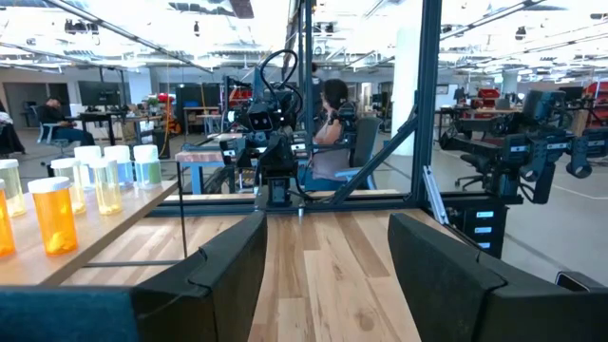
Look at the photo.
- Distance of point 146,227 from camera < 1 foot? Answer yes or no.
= No.
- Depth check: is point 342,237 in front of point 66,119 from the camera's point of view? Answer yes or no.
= Yes.
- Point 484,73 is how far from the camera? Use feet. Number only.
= 15.2
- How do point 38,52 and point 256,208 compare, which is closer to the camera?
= point 256,208
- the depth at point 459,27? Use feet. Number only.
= 14.5
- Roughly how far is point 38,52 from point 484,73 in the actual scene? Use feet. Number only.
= 21.4
